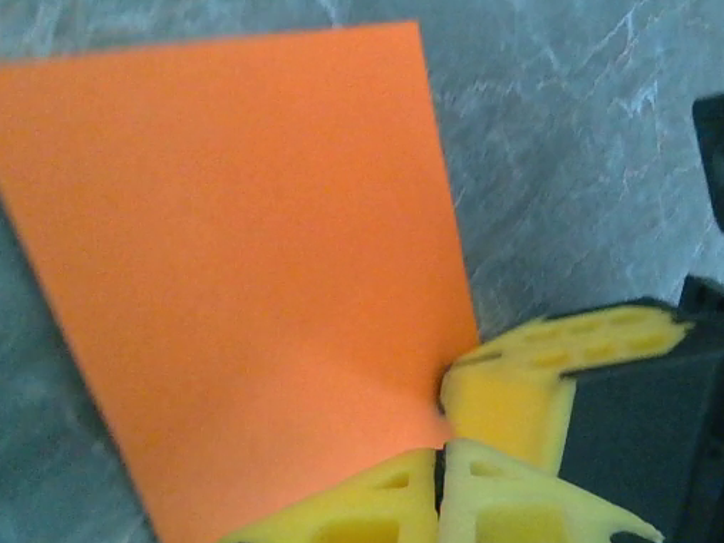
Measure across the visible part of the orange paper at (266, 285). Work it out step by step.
True size ≈ 9.3 cm
Endpoints: (62, 326), (459, 247)
Size in pixels = sqrt((459 - 62)^2 + (326 - 247)^2) = 405 px
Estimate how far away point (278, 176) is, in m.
0.116
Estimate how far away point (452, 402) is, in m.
0.150
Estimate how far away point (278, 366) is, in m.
0.120
